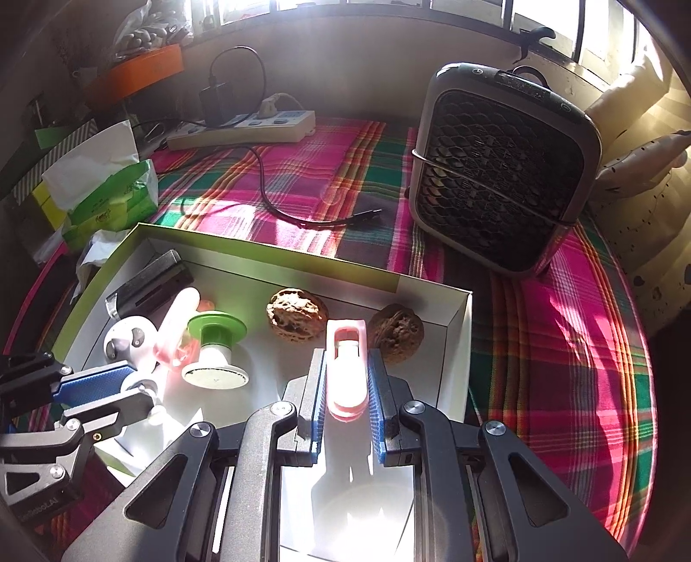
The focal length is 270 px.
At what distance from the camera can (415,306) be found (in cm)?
14.2

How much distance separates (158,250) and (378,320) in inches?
7.37

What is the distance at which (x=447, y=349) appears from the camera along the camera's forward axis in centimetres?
13.5

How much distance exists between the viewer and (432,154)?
0.474 ft

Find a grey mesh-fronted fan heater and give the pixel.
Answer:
(501, 172)

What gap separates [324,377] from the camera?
0.100 meters

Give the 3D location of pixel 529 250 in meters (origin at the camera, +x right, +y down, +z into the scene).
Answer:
(0.117, -0.025, 0.136)

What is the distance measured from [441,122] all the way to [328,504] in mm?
211

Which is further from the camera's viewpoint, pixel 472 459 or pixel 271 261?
pixel 271 261

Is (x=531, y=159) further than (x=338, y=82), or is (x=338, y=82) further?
(x=338, y=82)

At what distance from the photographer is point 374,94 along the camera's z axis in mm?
369

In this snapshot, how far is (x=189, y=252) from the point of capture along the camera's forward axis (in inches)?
6.66

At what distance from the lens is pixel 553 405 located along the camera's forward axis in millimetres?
116

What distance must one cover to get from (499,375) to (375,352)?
8.2cm

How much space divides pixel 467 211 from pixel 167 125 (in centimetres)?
64.0

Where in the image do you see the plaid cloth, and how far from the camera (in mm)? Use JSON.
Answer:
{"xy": [561, 346], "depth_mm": 138}

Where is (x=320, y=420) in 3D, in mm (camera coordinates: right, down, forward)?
(-7, 43, 79)

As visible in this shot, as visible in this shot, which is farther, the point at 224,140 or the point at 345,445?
the point at 224,140

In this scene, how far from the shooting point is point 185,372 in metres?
0.104
